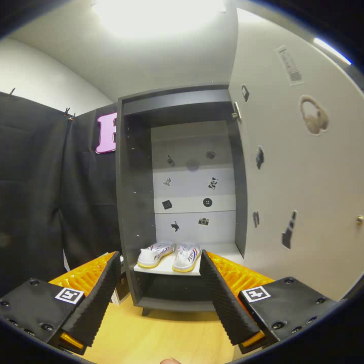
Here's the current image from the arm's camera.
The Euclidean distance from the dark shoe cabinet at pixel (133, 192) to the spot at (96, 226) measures 55 cm.
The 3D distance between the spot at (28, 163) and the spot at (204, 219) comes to 101 cm.
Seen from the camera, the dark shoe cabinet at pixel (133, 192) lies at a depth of 49 cm.
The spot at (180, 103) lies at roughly 45 cm from the camera.
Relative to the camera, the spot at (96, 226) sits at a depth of 83 cm.
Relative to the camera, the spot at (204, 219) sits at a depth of 64 cm.
